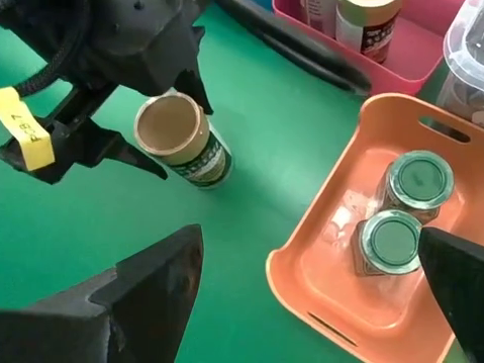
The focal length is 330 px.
If this photo were cut into a left photo and a right photo, which one, left or right, would the green-topped jar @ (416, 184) mostly be missing from?
(a) left
(b) right
Answer: a
Which way should the green-topped jar be pushed to move it toward the nearest side edge of the photo, right or left?
(a) left
(b) right
Answer: b
